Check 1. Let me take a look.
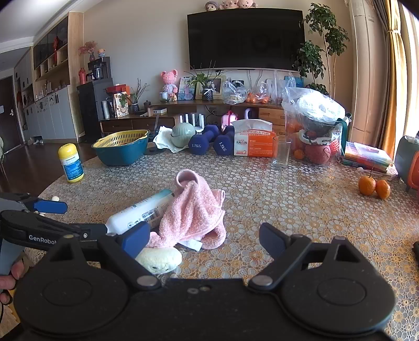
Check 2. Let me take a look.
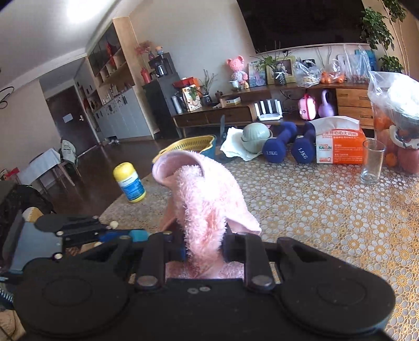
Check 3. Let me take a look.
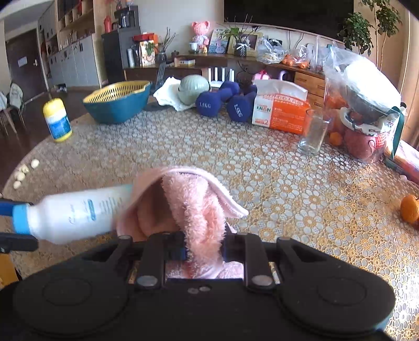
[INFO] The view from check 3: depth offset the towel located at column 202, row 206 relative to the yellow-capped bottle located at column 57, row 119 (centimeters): -26
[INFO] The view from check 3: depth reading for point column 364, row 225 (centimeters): 21
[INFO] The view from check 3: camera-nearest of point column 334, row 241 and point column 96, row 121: point column 334, row 241
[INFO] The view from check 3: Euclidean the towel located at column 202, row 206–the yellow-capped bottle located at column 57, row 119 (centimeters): 48
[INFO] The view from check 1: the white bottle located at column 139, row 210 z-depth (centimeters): 30
